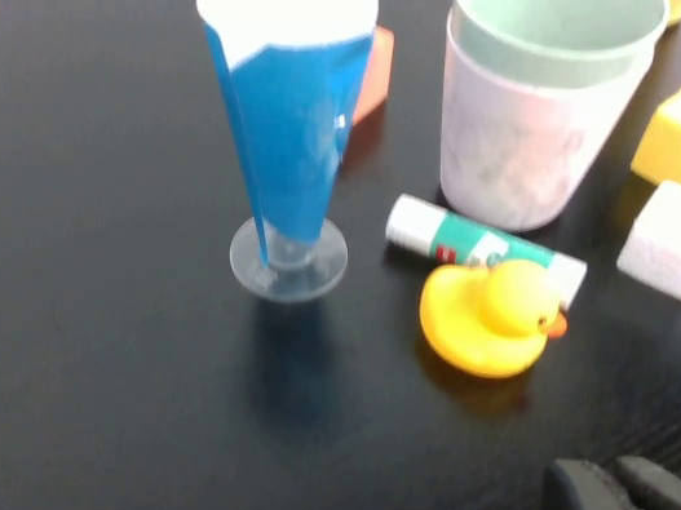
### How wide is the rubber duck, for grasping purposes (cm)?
5.2 centimeters

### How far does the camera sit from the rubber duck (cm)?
28.8 centimeters

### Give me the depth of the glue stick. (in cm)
32.4 centimeters

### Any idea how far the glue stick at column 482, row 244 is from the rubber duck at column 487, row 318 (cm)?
4.8 centimeters

